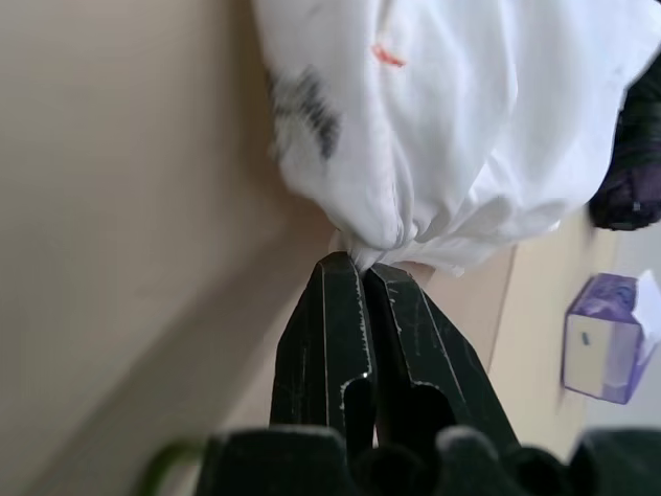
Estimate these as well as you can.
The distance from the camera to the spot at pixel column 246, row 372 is 0.107 m.
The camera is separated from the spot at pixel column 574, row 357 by 0.427 m.
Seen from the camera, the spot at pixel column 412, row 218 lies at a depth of 0.089 m.
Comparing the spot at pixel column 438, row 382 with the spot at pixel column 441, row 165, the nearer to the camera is the spot at pixel column 438, row 382.
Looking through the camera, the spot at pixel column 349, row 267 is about 0.079 m away.
